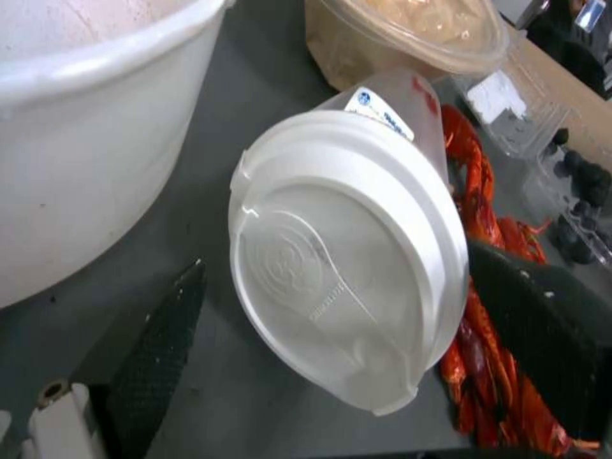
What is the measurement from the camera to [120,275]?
0.441 ft

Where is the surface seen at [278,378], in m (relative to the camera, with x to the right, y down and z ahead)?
(-0.012, 0.051, 0.143)

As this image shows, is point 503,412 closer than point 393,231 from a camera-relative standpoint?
No

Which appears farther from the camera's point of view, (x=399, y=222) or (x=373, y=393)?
(x=373, y=393)

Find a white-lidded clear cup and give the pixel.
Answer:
(347, 254)

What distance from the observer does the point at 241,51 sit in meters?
0.22

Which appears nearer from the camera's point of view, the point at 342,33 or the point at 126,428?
the point at 126,428

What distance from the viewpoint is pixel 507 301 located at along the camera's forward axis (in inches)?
3.73

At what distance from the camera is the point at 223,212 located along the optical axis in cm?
16.7

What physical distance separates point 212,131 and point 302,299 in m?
0.11

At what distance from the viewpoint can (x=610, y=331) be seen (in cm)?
7.0

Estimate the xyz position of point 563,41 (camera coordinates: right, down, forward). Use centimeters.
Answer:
(120.9, -67.0, 143.4)

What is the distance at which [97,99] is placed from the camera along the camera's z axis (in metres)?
0.07

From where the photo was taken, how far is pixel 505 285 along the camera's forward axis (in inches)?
3.74

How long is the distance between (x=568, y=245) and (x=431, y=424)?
222 mm

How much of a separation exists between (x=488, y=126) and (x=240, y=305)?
28.5cm

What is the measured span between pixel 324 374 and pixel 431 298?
0.05 metres

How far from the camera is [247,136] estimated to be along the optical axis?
0.19 meters
